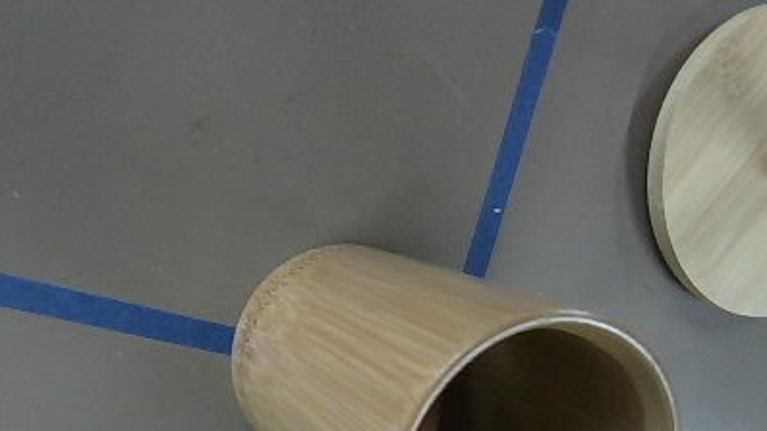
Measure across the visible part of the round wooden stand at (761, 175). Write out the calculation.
True size ~ 12.6 cm
Endpoints: (756, 7), (766, 318)
Size in pixels = sqrt((766 - 756)**2 + (318 - 7)**2) = 311 px
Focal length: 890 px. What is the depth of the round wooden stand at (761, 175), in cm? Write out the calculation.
Distance = focal length * true size / size in pixels = 890 * 12.6 / 311 = 36.1 cm
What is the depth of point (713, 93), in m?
0.345
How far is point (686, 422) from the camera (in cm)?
39.3
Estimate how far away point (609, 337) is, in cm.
20.8
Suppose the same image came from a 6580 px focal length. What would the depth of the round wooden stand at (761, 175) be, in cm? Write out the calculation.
Distance = focal length * true size / size in pixels = 6580 * 12.6 / 311 = 266.6 cm
